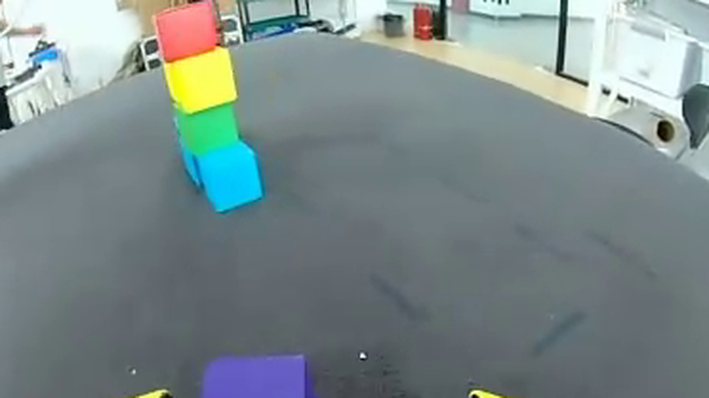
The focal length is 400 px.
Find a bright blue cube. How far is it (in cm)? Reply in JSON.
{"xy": [231, 166], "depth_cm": 22.2}
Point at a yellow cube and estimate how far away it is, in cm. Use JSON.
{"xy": [201, 80], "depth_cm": 19.8}
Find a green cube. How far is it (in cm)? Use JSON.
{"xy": [210, 128], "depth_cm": 21.5}
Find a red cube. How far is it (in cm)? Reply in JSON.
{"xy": [189, 33], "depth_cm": 19.1}
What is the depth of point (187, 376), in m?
0.14
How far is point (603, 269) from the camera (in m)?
0.17
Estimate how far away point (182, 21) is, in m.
0.19
